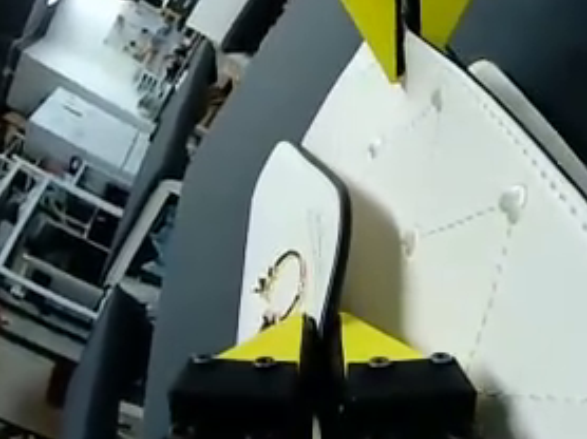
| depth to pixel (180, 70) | 5.31 metres |
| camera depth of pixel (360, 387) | 0.08 metres |
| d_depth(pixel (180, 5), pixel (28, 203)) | 1.20 metres |
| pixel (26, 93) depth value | 5.20 metres |
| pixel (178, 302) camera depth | 0.51 metres |
